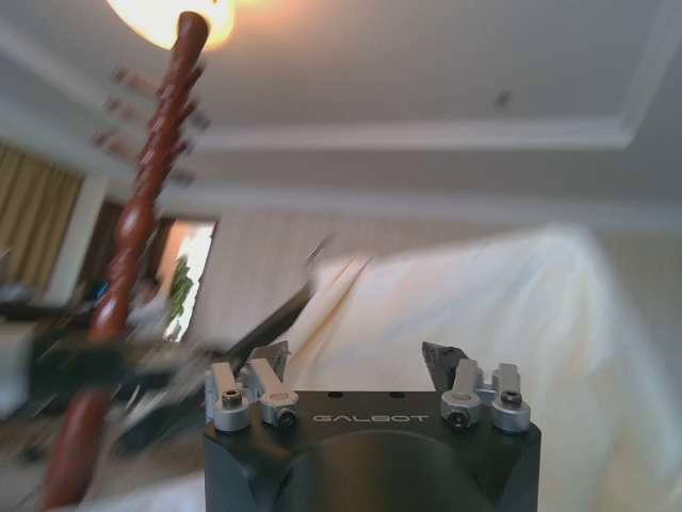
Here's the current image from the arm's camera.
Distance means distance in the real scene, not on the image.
Can you measure the spot at pixel (x=537, y=32) to the spot at pixel (x=602, y=236)?
about 202 centimeters
Ranking the spot at pixel (x=537, y=32) and the spot at pixel (x=364, y=105) by distance from the camera, which comes out farther?
the spot at pixel (x=364, y=105)
Which has more distance from the camera: the spot at pixel (x=602, y=236) or the spot at pixel (x=248, y=37)?
the spot at pixel (x=602, y=236)
Guess how far the spot at pixel (x=626, y=37) is from the lens.
about 180 centimeters
What distance is the spot at pixel (x=278, y=97) from the camera at?
about 279 centimeters
At what distance from the camera does the spot at pixel (x=221, y=132) appear?
about 341 centimeters
Taking depth into account, what's the distance between the spot at pixel (x=221, y=132) and the spot at pixel (x=248, y=37)?
about 125 centimeters
